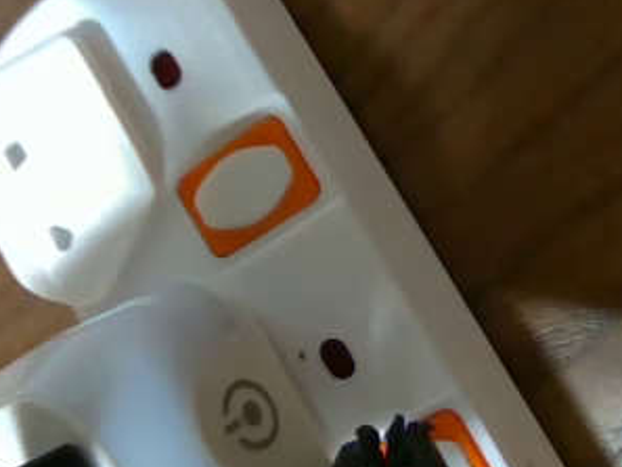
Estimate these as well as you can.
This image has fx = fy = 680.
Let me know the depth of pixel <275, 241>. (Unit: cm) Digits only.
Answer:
11.0
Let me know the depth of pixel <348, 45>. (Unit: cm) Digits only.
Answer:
12.3
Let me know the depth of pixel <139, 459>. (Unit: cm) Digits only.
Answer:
8.6
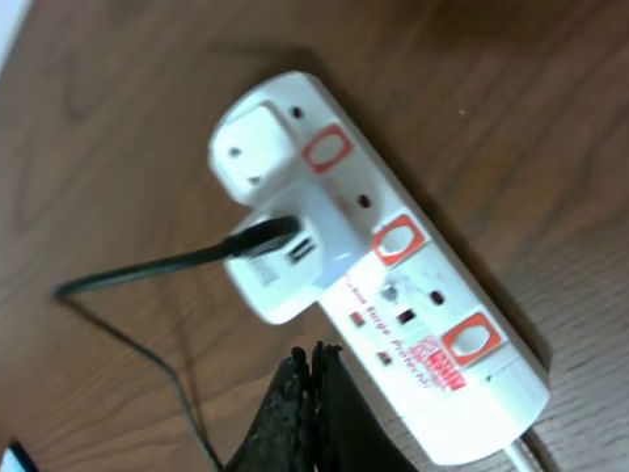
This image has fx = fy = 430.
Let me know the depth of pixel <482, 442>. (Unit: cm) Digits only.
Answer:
19.3
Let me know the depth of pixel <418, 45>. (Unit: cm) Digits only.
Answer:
20.1
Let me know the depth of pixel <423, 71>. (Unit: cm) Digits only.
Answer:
20.3
